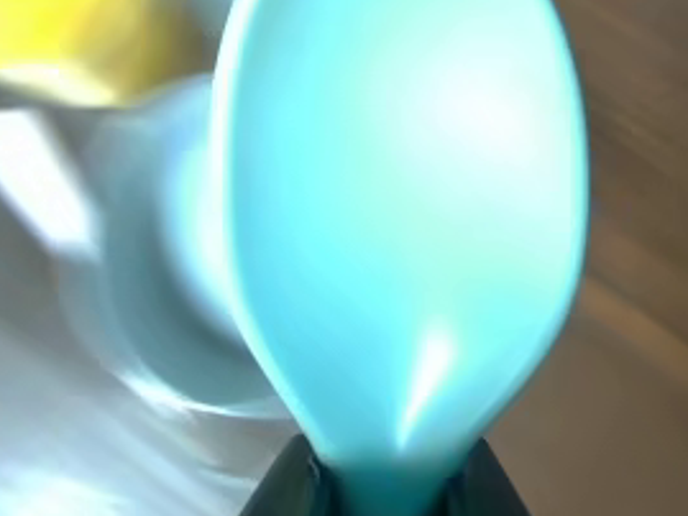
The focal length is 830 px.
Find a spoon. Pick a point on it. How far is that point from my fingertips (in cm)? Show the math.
Where the fingertips would meet: pixel (377, 502), depth ≈ 9.5 cm
Spoon: pixel (395, 113), depth ≈ 7.3 cm
Ahead = object depth - fingertip depth = 7.3 - 9.5 = -2.2 cm
Right of the fingertips ≈ 0.2 cm
Down from the fingertips ≈ -4.2 cm
Straight-line distance = √(ahead² + right² + down²) = √((-2.2)² + 0.2² + (-4.2)²) = 4.7 cm
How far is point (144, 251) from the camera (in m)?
0.323
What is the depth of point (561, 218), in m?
0.075
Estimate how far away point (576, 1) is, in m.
0.365
